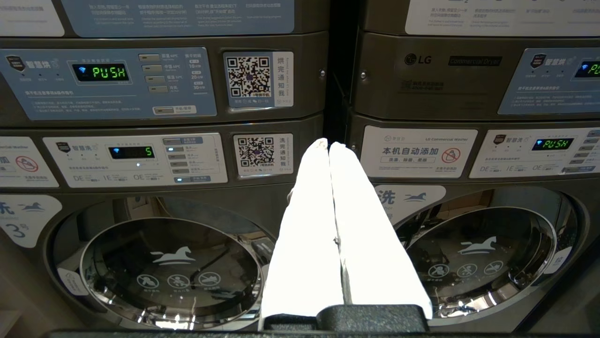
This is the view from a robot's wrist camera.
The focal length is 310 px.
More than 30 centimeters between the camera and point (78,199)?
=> Yes
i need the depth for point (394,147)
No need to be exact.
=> 55 centimeters
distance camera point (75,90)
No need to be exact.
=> 44 centimeters
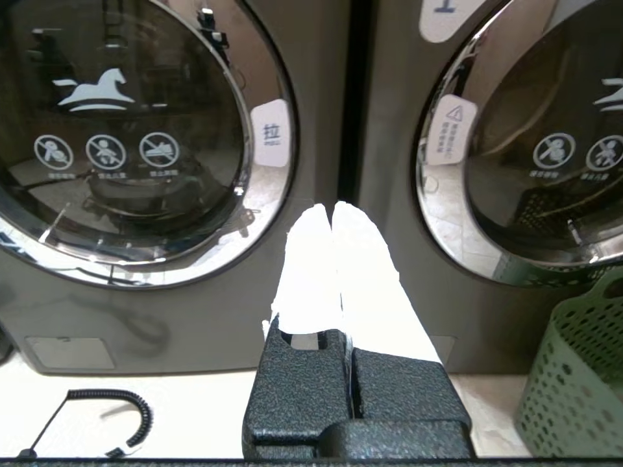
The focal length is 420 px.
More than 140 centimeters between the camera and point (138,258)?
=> No
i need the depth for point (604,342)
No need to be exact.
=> 85 centimeters
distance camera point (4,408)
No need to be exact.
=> 87 centimeters
